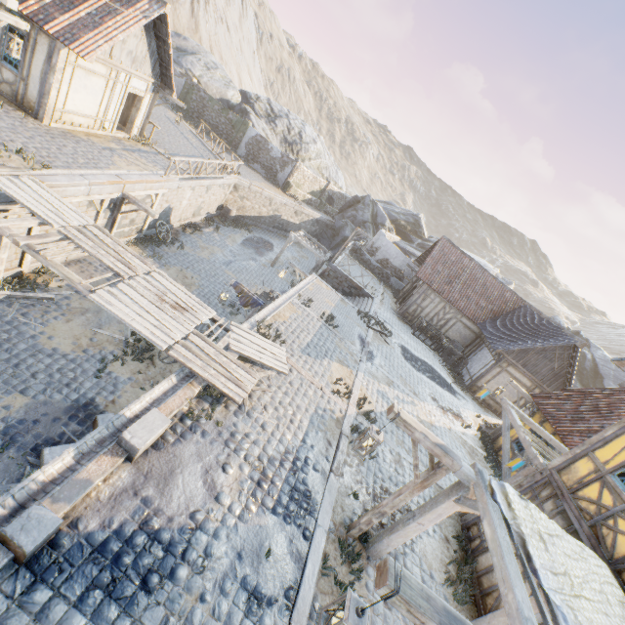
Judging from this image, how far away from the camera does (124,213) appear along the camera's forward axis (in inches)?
505

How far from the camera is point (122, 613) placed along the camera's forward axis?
3838 mm

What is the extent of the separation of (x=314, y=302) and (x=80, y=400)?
9.64 metres

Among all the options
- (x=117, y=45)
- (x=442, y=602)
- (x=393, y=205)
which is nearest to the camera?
(x=442, y=602)

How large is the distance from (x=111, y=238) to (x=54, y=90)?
7751 mm

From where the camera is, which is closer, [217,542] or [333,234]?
[217,542]

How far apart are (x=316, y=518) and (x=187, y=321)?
17.8 feet

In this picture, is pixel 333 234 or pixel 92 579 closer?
pixel 92 579

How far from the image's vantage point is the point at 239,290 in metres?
12.2

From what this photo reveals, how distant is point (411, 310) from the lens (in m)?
22.4

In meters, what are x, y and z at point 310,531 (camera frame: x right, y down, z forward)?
(-0.05, 4.28, 6.11)

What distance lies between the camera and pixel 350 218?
36.5 m

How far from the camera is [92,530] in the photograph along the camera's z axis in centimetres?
423

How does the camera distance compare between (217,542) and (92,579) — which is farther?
(217,542)

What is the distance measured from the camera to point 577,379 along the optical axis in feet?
98.1

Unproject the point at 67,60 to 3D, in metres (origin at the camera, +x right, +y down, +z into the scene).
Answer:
(-8.80, -9.08, 11.24)

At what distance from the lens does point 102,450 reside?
194 inches

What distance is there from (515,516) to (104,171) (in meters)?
15.7

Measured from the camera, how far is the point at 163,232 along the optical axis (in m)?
17.2

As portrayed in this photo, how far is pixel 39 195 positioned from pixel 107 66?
840 centimetres

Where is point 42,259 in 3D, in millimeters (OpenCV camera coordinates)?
(-6028, -1188, 6977)

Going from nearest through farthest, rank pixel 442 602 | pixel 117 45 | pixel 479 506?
pixel 442 602, pixel 479 506, pixel 117 45

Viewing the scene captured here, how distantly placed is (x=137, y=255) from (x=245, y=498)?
277 inches
